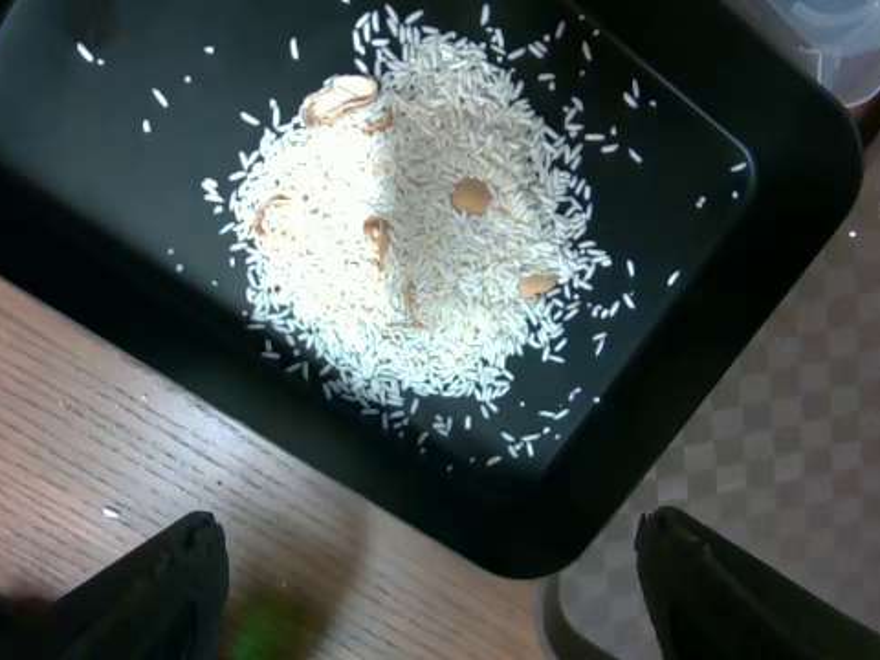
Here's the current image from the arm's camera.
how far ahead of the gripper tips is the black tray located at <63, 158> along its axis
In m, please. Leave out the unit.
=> 0.138
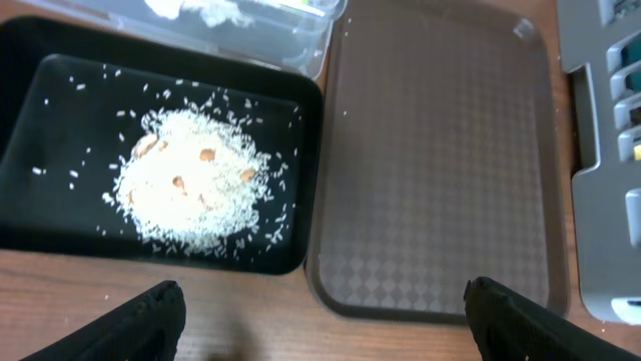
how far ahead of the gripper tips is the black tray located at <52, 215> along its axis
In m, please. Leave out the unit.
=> 0.156
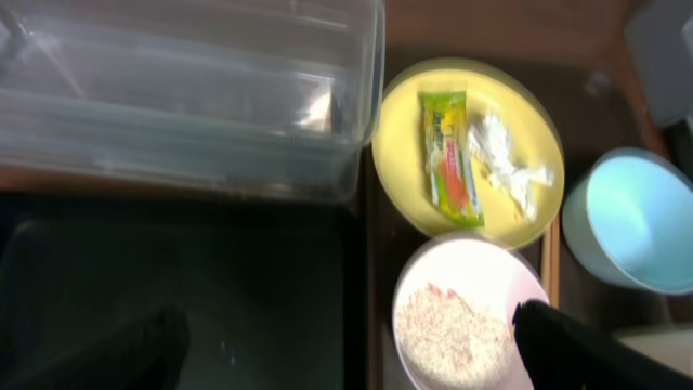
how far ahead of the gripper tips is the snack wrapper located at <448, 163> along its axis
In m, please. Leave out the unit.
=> 0.229
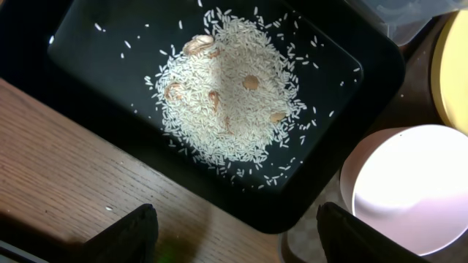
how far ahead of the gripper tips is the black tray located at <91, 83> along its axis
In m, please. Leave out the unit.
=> 0.134
